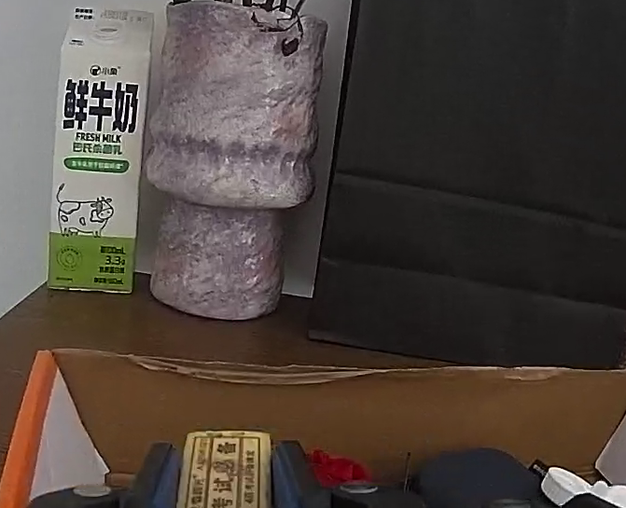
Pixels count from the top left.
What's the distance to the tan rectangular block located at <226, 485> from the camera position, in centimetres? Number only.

13.5

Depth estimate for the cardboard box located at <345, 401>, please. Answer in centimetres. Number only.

32.3

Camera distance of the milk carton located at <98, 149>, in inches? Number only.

20.8

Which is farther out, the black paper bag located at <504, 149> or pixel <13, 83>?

pixel <13, 83>

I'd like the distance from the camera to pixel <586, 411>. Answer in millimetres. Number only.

366

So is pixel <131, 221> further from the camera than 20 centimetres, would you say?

yes

